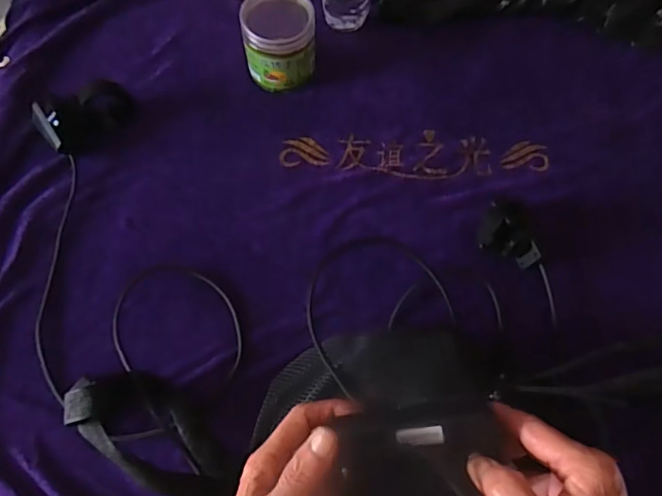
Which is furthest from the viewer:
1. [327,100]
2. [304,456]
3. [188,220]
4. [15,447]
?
[327,100]

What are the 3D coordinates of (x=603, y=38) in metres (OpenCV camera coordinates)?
(0.347, -0.267, 0.658)

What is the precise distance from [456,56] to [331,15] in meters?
0.166

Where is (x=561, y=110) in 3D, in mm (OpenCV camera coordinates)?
(276, -164, 619)

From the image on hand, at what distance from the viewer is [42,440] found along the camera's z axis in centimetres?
47.6

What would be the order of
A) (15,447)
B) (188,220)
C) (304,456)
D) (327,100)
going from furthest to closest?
(327,100) > (188,220) > (15,447) > (304,456)

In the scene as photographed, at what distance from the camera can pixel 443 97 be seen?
0.621m

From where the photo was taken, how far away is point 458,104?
616 mm

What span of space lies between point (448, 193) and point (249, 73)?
0.276m

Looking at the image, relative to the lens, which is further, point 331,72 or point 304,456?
point 331,72

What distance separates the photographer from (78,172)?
0.569 meters

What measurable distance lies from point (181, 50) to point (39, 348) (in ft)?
1.243

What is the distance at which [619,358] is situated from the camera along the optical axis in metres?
0.429

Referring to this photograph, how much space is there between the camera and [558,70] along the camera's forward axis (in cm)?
64.0

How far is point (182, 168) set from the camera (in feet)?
1.910

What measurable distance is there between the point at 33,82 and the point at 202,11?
0.715 feet

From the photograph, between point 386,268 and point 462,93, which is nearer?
point 386,268

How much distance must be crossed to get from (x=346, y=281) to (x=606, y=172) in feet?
1.078

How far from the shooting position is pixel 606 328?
516 millimetres

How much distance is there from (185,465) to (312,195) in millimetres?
293

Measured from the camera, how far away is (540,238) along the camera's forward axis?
0.544 meters

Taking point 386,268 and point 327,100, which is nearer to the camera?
point 386,268

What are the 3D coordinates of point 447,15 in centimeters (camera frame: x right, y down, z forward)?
(14.6, -29.1, 64.7)
